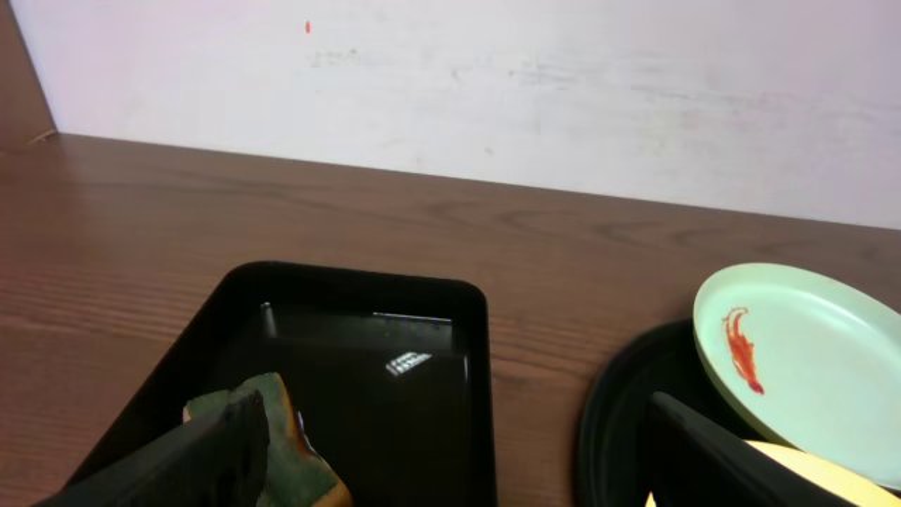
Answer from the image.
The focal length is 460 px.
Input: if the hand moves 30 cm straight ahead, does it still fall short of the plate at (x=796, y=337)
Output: no
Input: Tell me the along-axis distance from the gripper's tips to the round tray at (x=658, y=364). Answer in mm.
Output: Along where the gripper points, the separation between its tips and the round tray at (x=658, y=364) is 197 mm.
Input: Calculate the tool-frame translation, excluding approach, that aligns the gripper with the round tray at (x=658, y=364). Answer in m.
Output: In the gripper's frame, pointing the fingers straight at the round tray at (x=658, y=364) calls for a shift of 0.151 m to the right and 0.149 m down.
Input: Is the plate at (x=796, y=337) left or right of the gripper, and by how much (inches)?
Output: With respect to the gripper tips, the lateral displacement of the plate at (x=796, y=337) is 10.5 in to the right.
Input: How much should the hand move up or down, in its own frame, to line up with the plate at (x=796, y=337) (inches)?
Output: The up/down move of the end effector in its own frame that lines it up with the plate at (x=796, y=337) is 5.6 in down.
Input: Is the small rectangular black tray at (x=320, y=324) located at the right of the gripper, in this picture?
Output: no
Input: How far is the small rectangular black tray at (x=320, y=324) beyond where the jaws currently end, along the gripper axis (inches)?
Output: The approach depth from the fingertips to the small rectangular black tray at (x=320, y=324) is about 8.5 in.
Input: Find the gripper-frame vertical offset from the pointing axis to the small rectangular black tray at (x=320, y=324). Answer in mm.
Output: In the gripper's frame, the vertical correction needed to align with the small rectangular black tray at (x=320, y=324) is 127 mm down.
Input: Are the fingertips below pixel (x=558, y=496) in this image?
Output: No.
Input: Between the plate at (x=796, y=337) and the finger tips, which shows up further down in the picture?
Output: In the picture, the finger tips appear further down.
